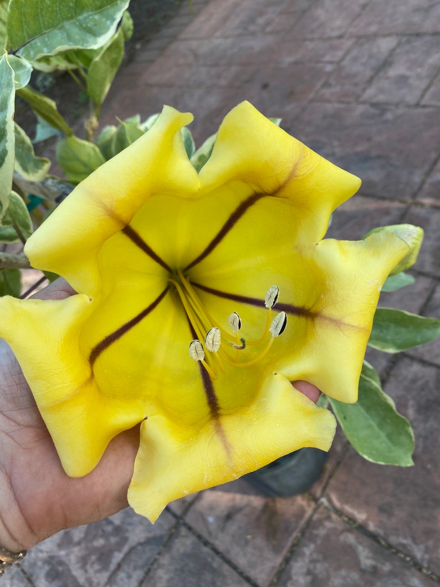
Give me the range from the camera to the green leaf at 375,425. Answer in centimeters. approximately 48.2 cm
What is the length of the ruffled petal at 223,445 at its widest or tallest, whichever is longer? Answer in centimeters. approximately 9.9 cm
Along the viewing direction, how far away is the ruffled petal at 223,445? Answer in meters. approximately 0.371 m
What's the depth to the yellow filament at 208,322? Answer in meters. approximately 0.405 m
